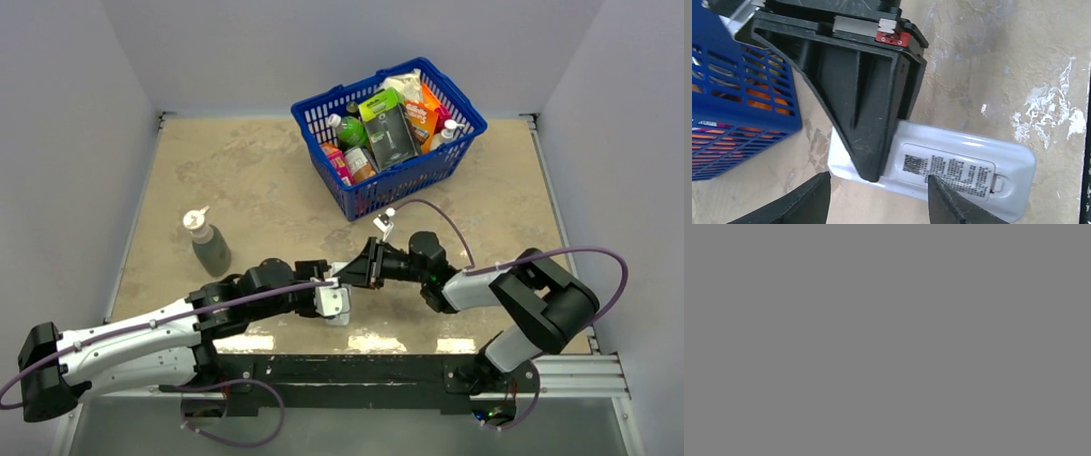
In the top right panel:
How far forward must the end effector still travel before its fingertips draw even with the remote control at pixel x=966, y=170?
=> Roughly 0.006 m
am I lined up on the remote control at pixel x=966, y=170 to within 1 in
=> No
